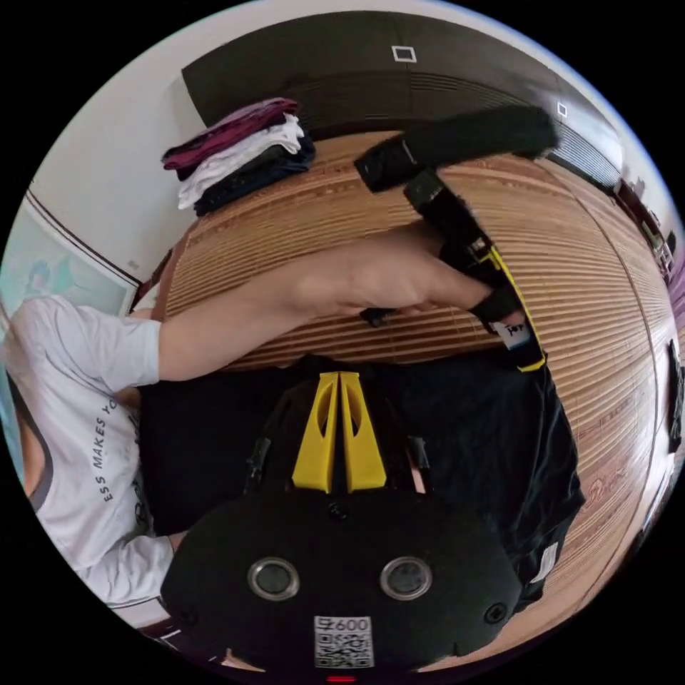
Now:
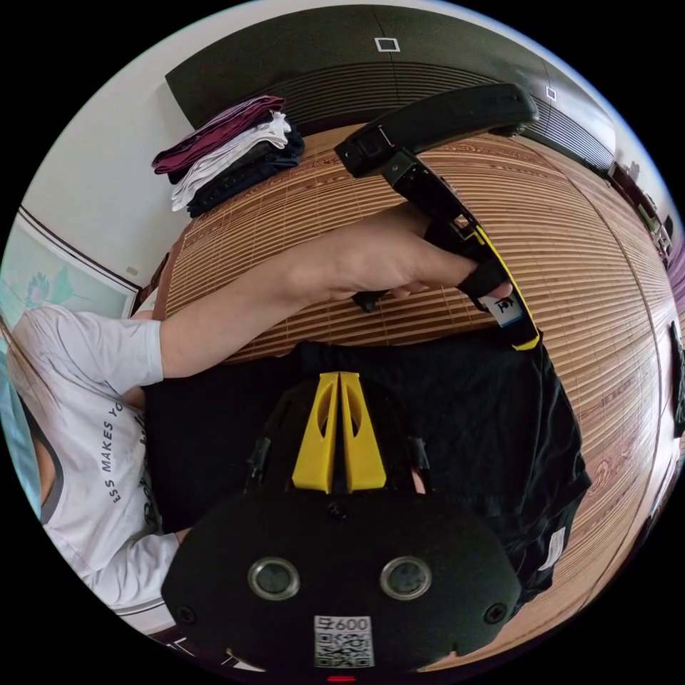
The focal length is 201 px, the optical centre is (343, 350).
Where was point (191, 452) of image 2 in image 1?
[186, 458]
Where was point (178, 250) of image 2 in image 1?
[182, 248]
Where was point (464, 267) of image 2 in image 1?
[478, 292]
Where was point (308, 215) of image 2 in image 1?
[317, 223]
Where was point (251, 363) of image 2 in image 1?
[252, 372]
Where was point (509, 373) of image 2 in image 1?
[513, 394]
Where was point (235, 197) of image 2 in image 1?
[242, 199]
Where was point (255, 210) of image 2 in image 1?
[263, 214]
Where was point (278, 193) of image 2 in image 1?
[287, 198]
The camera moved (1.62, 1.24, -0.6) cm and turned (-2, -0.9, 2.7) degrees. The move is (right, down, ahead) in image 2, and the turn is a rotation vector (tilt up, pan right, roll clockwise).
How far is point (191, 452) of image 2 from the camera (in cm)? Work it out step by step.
In image 1: (186, 458)
Lens distortion: too large to triangulate
Depth ≈ 35.7 cm
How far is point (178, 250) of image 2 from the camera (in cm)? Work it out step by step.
In image 1: (182, 248)
Lens distortion: too large to triangulate
Depth ≈ 59.4 cm
